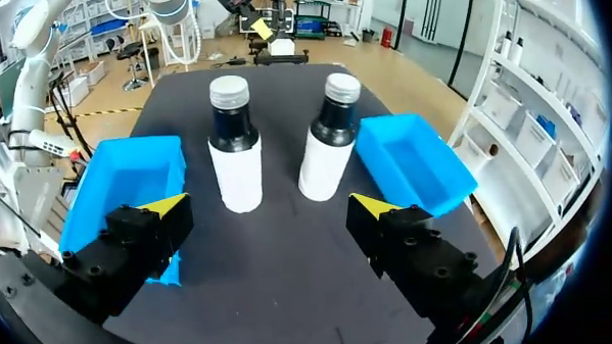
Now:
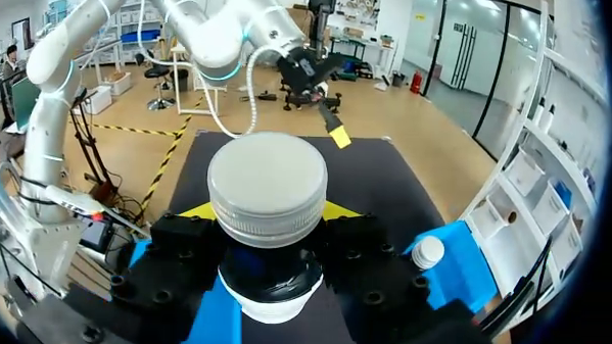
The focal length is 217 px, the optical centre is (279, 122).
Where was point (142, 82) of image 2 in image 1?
[116, 68]
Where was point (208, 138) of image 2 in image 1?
[170, 79]
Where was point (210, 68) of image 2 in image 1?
[159, 4]
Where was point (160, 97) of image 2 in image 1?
[134, 77]
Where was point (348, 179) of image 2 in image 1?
[296, 91]
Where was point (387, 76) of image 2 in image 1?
[356, 32]
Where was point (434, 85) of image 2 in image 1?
[406, 40]
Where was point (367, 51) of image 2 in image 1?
[333, 10]
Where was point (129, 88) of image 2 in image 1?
[104, 76]
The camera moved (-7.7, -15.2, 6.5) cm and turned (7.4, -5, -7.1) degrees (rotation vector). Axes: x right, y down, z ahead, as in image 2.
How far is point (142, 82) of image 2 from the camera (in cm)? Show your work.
Same point in image 1: (116, 68)
Lens distortion: too large to triangulate
Depth ≈ 276.1 cm
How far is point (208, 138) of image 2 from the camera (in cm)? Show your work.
Same point in image 1: (170, 79)
Lens distortion: too large to triangulate
Depth ≈ 63.1 cm
